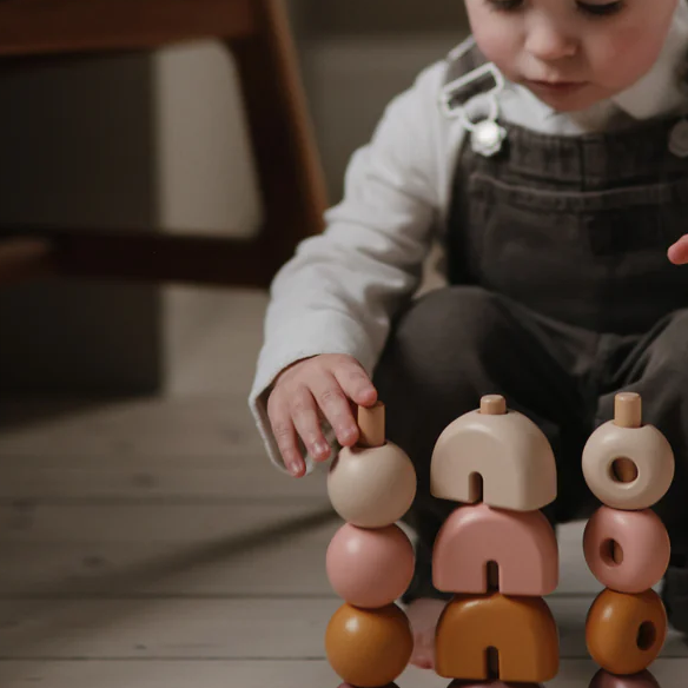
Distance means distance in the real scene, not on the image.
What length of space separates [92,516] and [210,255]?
0.22 metres

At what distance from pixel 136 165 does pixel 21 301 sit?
17cm

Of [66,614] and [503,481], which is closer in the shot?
[503,481]

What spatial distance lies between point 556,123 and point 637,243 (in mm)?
79

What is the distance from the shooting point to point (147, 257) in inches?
45.7

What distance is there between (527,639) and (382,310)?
0.24 meters

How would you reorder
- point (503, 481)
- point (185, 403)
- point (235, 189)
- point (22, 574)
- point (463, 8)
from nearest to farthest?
point (503, 481), point (22, 574), point (185, 403), point (235, 189), point (463, 8)

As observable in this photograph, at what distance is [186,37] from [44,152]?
39cm

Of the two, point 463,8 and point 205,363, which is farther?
point 463,8

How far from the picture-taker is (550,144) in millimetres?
791

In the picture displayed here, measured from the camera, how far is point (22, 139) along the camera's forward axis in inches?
54.8

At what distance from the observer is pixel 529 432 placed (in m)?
0.62

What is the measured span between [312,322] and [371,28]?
164 cm

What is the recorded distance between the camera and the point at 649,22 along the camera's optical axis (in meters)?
0.70

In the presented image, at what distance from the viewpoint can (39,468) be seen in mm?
1164

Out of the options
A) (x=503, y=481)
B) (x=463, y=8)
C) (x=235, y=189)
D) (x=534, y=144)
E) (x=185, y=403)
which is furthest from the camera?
(x=463, y=8)

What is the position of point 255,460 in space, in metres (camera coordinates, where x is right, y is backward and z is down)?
(-0.07, -1.18, 0.09)

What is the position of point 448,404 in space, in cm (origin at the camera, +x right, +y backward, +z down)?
(5, -78, 3)

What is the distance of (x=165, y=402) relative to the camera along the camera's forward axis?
4.48 ft

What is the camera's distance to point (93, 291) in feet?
4.63

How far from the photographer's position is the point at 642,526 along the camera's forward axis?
2.04 feet

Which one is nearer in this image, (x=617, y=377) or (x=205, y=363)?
(x=617, y=377)

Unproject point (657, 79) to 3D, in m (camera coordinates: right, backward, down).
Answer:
(0.17, -0.78, -0.14)
